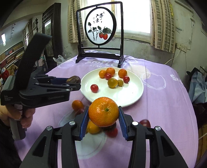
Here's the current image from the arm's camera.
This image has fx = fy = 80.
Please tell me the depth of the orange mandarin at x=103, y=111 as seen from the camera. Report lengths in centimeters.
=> Approximately 9.6 cm.
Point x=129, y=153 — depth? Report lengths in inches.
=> Approximately 5.5 in.
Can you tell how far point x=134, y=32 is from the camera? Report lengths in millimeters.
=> Approximately 840 mm.
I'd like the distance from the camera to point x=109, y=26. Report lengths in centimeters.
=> Approximately 37.4 cm.
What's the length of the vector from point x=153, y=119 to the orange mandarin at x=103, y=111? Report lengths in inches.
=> Approximately 8.1 in.
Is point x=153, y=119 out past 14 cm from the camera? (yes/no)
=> Yes.
